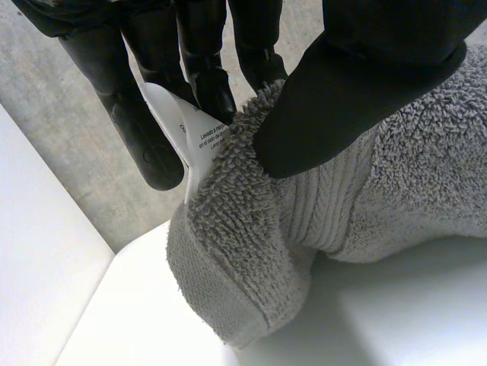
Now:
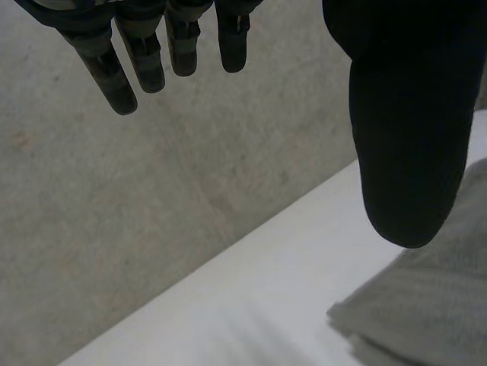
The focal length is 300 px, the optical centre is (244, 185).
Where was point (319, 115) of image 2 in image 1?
out of view
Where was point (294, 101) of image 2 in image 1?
out of view
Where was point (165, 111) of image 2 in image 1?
out of view
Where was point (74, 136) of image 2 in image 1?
out of view
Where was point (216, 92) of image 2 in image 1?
out of view
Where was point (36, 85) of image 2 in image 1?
out of view
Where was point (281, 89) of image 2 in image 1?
out of view
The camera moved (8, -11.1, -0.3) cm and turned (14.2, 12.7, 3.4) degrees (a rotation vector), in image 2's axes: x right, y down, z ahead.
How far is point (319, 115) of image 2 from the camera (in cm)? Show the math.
Match in image 1: out of view, so can't triangulate
Depth by eye ≈ 80.6 cm
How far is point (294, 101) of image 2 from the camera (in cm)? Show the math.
Match in image 1: out of view, so can't triangulate
Depth by eye ≈ 77.7 cm
